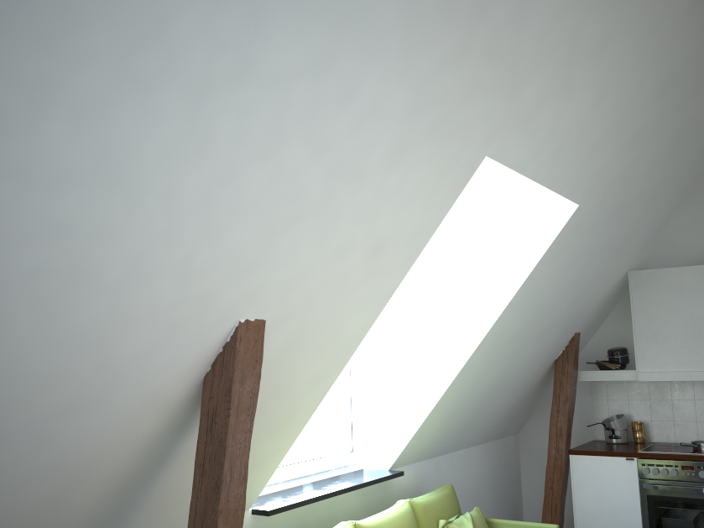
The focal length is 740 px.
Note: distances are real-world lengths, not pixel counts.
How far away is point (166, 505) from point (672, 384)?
478 centimetres

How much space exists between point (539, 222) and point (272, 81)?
287 centimetres

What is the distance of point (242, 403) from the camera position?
9.18 ft

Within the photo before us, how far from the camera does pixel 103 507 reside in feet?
9.48

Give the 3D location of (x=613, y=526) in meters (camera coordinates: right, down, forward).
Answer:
(2.05, 2.05, 5.89)

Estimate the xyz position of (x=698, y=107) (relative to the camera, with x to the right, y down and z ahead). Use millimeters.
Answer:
(2301, -1037, 4965)

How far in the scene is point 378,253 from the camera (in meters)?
3.18

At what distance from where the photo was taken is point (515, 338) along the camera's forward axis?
5.25 m

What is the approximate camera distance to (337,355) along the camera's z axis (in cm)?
349

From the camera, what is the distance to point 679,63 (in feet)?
13.9

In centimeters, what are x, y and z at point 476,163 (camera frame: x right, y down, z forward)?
(55, -45, 329)

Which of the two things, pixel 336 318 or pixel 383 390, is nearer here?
pixel 336 318

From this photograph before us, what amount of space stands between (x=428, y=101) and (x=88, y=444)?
5.66ft

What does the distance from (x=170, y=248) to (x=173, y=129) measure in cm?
42

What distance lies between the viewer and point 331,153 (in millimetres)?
2533

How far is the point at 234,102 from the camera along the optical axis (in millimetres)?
2091

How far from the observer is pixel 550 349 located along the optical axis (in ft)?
20.0

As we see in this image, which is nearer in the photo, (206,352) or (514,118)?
(206,352)

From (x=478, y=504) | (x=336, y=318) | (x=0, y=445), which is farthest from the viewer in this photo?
(x=478, y=504)

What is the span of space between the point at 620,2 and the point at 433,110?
3.88 feet

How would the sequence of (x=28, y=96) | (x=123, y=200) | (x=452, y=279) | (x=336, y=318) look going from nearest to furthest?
(x=28, y=96), (x=123, y=200), (x=336, y=318), (x=452, y=279)

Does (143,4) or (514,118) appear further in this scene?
(514,118)

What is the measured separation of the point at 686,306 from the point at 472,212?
2445 millimetres
